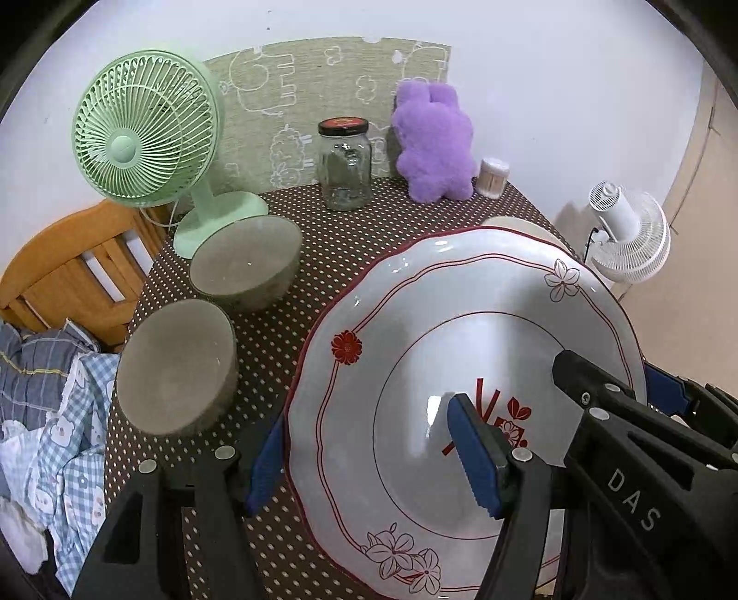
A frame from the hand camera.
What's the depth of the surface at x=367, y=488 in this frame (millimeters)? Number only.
100
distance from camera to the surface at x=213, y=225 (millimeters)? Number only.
372
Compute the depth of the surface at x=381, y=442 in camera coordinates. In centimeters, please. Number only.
11.2
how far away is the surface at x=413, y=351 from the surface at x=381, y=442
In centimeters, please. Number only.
4.3
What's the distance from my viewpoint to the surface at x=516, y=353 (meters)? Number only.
0.127
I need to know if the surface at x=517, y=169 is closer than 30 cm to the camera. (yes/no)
no
